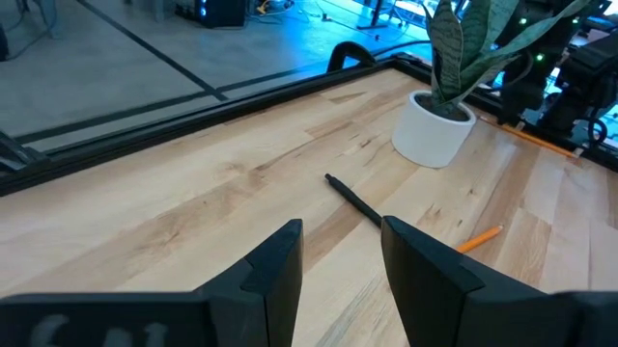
Operator: Estimate the left/right move needed to align the gripper with the orange pencil at (488,235).
Options: 0.191 m left | 0.191 m right
Robot: 0.191 m right
Operator: Measured only along the gripper's pointing direction, how far away from the fingertips is the potted plant?
Options: 0.310 m | 0.643 m
Robot: 0.310 m
Operator: The orange pencil at (488,235): still ahead of the fingertips after they advance 0.5 m in the direction they face?
Options: No | Yes
Robot: No
Operator: do i go right to grab the potted plant?
Options: Yes | No
Robot: Yes
Operator: Tell me whether the orange pencil at (488,235) is above or below the gripper axis in the wrist view, and how far.
Options: 0.130 m up | 0.130 m down
Robot: 0.130 m down
